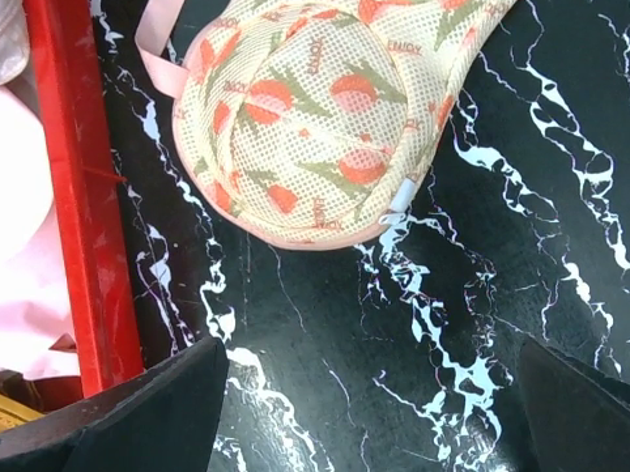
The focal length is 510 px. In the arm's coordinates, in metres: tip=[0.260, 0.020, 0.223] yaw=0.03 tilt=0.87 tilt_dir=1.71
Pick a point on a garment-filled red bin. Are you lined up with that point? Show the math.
Garment-filled red bin: at (58, 7)
Where the gripper would land if lowered straight down: (413, 309)
Offset right in the picture ~ -0.213 m
Offset up in the picture ~ 0.192 m
Picture right, in the arm's axes = (cos(yaw), sin(yaw)) = (cos(0.03), sin(0.03)) = (1.000, 0.030)
Picture up, in the arm's axes = (-sin(yaw), cos(yaw)) = (-0.030, 1.000)
Move = offset right * picture right + offset up * picture up = -0.213 * (1.000, 0.030) + 0.192 * (-0.030, 1.000) = (-0.219, 0.186) m
Target = tip + move = (0.260, 0.020) + (-0.219, 0.186) = (0.041, 0.206) m
Distance to move = sqrt((-0.219)**2 + 0.186**2) = 0.287 m
Lined up (within 0.02 m)? 0.287 >= 0.02, so no
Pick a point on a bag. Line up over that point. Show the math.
Bag: at (315, 94)
Where the gripper would land if lowered straight down: (413, 309)
Offset right in the picture ~ -0.053 m
Offset up in the picture ~ 0.133 m
Picture right, in the arm's axes = (cos(yaw), sin(yaw)) = (cos(0.03), sin(0.03)) = (1.000, 0.030)
Picture up, in the arm's axes = (-sin(yaw), cos(yaw)) = (-0.030, 1.000)
Move = offset right * picture right + offset up * picture up = -0.053 * (1.000, 0.030) + 0.133 * (-0.030, 1.000) = (-0.057, 0.131) m
Target = tip + move = (0.260, 0.020) + (-0.057, 0.131) = (0.203, 0.151) m
Distance to move = sqrt((-0.057)**2 + 0.131**2) = 0.143 m
Already lined up (within 0.02 m)? 0.143 >= 0.02, so no
